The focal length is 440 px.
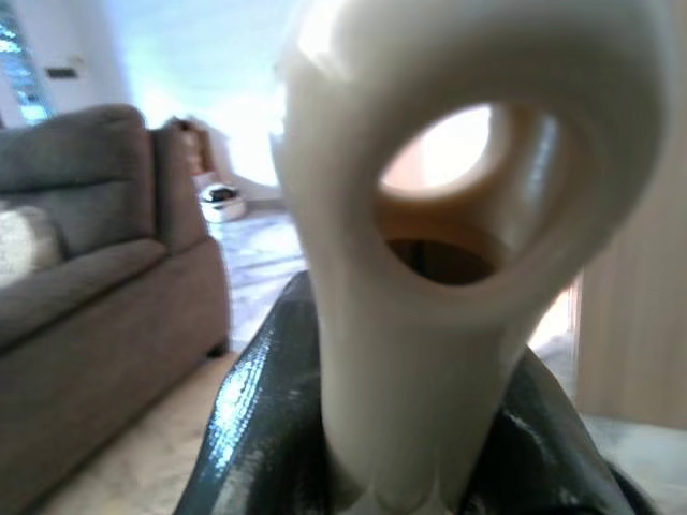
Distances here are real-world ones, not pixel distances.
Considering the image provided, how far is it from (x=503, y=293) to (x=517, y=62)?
0.030m

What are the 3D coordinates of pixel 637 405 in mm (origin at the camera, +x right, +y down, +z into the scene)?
(606, 313, 911)

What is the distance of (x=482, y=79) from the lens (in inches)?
2.03

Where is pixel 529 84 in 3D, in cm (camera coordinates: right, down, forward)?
(2.2, -2.1, 5.2)

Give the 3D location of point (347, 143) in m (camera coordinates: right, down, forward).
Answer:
(0.000, -0.013, 0.051)

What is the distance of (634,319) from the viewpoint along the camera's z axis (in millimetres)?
857

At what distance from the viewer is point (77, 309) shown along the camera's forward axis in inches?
35.15

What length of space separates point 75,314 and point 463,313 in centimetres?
101.4

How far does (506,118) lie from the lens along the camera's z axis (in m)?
0.061

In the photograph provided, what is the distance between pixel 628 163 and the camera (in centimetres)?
5.6

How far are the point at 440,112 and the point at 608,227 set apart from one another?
3.1cm

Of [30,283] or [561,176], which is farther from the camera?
[30,283]

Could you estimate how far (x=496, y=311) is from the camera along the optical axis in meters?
0.060

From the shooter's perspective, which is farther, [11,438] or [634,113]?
[11,438]

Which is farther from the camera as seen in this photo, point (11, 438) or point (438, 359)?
point (11, 438)

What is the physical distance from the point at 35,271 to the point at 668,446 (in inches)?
54.76

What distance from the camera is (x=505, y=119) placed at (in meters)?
0.061

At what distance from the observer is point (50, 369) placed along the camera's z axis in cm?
84.9

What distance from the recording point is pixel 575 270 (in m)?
0.063

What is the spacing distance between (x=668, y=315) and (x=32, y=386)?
1.218m

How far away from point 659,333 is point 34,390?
1209mm
